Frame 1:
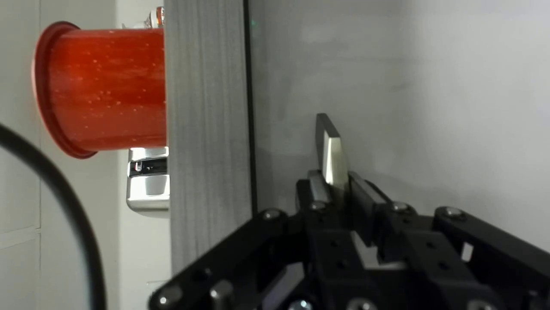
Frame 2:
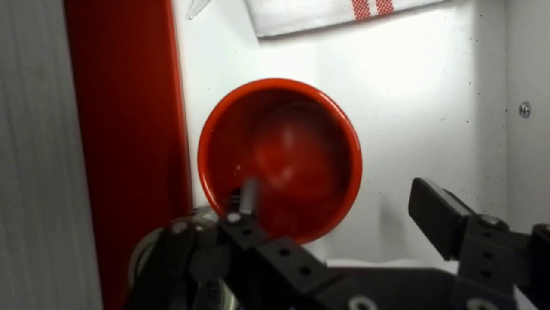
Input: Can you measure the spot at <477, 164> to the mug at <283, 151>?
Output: around 12.8 cm
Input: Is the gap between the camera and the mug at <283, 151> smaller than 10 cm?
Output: no
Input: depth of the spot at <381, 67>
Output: around 21.7 cm
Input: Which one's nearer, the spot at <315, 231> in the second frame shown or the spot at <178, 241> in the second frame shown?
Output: the spot at <178, 241> in the second frame shown
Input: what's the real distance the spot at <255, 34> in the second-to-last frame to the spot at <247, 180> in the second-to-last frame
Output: around 8.3 cm
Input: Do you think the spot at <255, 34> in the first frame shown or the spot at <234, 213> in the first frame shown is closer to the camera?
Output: the spot at <234, 213> in the first frame shown
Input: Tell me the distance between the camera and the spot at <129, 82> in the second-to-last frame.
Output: around 18.1 cm
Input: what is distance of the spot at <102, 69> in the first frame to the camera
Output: around 17.9 cm
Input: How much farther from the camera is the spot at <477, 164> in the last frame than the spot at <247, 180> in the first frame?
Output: 5.8 cm
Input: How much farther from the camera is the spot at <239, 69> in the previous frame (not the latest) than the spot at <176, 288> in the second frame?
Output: 6.8 cm
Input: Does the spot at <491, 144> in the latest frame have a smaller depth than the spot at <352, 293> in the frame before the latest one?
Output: no
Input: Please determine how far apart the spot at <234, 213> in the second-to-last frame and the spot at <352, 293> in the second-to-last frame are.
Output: around 8.1 cm
